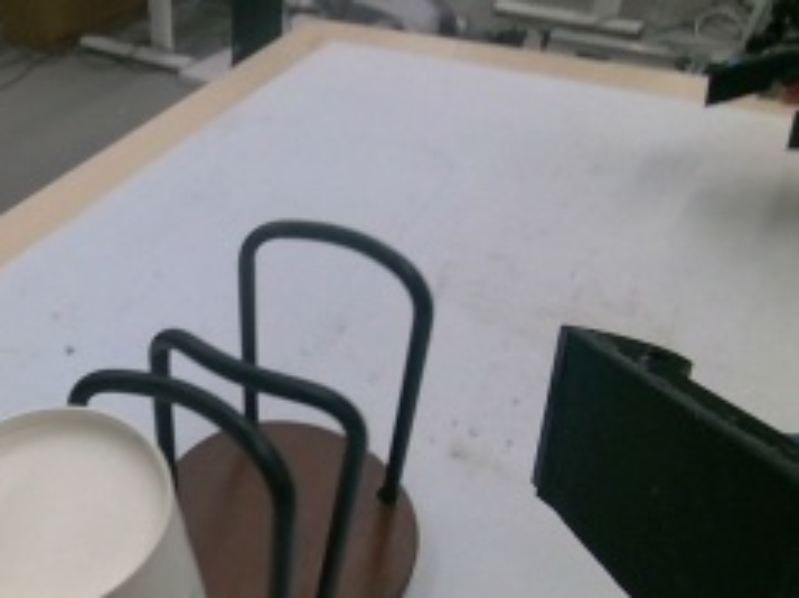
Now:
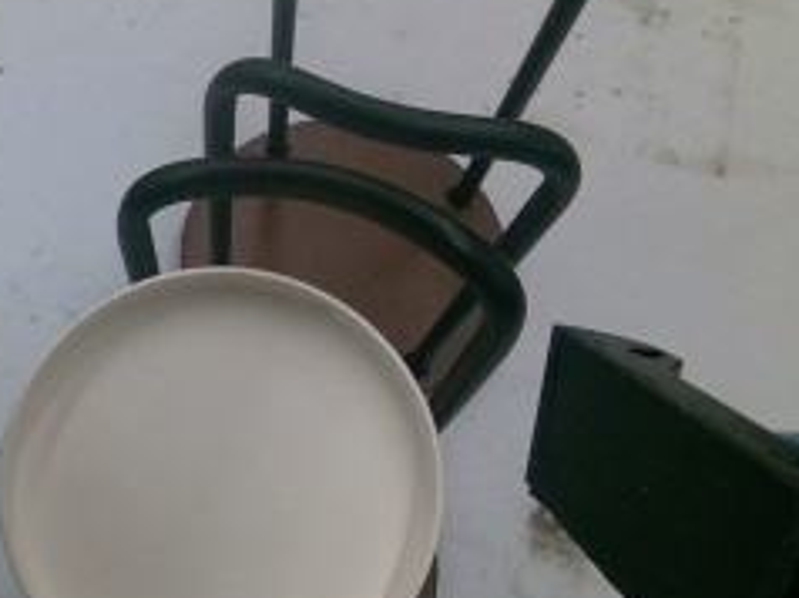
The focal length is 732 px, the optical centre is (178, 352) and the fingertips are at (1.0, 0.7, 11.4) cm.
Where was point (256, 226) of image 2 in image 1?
[222, 480]
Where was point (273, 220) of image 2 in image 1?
[236, 476]
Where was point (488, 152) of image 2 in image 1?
[290, 399]
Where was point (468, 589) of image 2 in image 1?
out of view
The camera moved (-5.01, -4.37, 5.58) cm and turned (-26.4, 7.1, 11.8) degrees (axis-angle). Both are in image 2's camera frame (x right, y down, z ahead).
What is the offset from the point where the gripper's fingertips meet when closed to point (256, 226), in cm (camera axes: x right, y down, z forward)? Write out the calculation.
Same point in image 1: (222, 480)
Lens distortion: small
Without the rotation = (222, 480) rotated by (26.4, -7.1, -11.8) degrees = (120, 135)
Shift in x = 120 - 256 = -136 px
Pixels from centre = 120 - 178 = -58 px
Depth = (focal length × move right - pixels from centre × move ahead) / shift = (732 × (-5.01) - (-58) × 5.58) / (-136) = (-3667.32 - (-323.64)) / (-136) = -3343.68 / (-136) = 24.6 cm
Right of the camera = (x - centre x) × depth / focal length = (256 - 178) × 24.6 / 732 = 2.6 cm
Down from the camera = (y - centre y) × depth / focal length = (226 - 352) × 24.6 / 732 = -4.2 cm
Offset = (right, down, depth) - fingertips = (2.6, -4.2, 24.6) - (1.0, 0.7, 11.4) = (1.6, -4.9, 13.2) cm
Would closing now pinch that exact spot? no
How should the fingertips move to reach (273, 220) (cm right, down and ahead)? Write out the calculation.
Same point in image 1: (236, 476)
Lens distortion: small
Without the rotation = (236, 476) rotated by (26.4, -7.1, -11.8) degrees = (133, 128)
Shift in x = 133 - 273 = -140 px
Pixels from centre = 133 - 178 = -45 px
Depth = (focal length × move right - pixels from centre × move ahead) / shift = (732 × (-5.01) - (-45) × 5.58) / (-140) = (-3667.32 - (-251.1)) / (-140) = -3416.22 / (-140) = 24.4 cm
Right of the camera = (x - centre x) × depth / focal length = (273 - 178) × 24.4 / 732 = 3.2 cm
Down from the camera = (y - centre y) × depth / focal length = (220 - 352) × 24.4 / 732 = -4.4 cm
Offset = (right, down, depth) - fingertips = (3.2, -4.4, 24.4) - (1.0, 0.7, 11.4) = (2.2, -5.1, 13.0) cm
Would closing now pinch that exact spot? no
